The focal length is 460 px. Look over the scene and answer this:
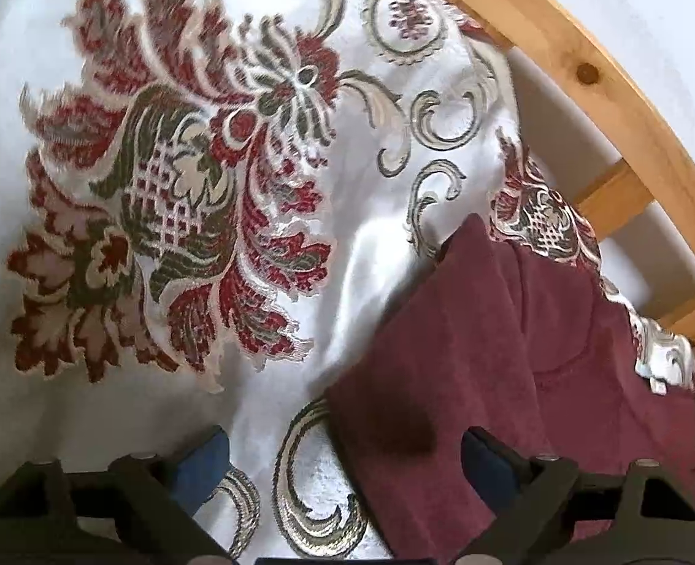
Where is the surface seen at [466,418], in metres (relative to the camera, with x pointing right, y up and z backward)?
(0.054, -0.061, -0.198)

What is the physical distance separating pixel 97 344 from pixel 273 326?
0.249 ft

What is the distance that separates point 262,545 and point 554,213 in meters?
0.327

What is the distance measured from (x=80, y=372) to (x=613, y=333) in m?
0.341

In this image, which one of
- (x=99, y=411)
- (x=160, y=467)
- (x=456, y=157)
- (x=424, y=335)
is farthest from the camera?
(x=456, y=157)

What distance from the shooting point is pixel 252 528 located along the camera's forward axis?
0.483 feet

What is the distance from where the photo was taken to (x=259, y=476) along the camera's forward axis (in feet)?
0.522

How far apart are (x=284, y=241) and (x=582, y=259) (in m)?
0.275

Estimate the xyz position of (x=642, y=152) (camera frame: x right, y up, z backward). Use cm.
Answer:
(25.5, 11.9, -33.1)

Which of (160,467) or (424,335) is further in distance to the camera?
(424,335)

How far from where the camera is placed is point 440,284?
0.700 feet

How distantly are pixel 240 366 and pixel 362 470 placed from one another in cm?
6.4

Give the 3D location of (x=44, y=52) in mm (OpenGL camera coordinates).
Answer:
(-92, 74, -106)

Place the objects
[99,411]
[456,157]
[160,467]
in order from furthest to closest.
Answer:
[456,157], [99,411], [160,467]

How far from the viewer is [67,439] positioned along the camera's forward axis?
0.118 metres

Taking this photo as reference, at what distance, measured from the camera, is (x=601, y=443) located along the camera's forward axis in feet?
0.776

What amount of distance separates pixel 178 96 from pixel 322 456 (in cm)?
15.0

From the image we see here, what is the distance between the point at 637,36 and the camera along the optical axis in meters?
0.326

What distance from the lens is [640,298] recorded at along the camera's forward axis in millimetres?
430

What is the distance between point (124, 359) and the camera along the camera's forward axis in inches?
5.53

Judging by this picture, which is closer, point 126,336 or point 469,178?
point 126,336

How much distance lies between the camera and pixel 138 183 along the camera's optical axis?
14.4 cm

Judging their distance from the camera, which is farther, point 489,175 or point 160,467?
point 489,175
